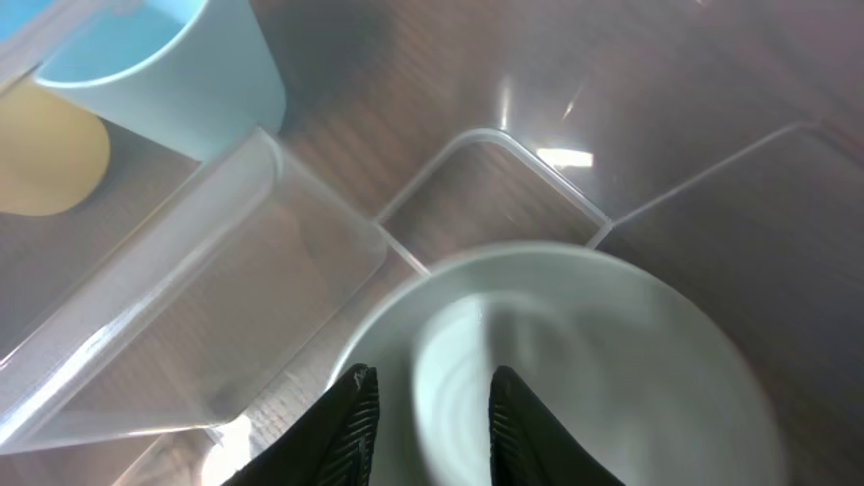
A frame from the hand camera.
Getting the TCP in line with the blue cup located at (166,66) takes 7.5 cm left and 6.5 cm up.
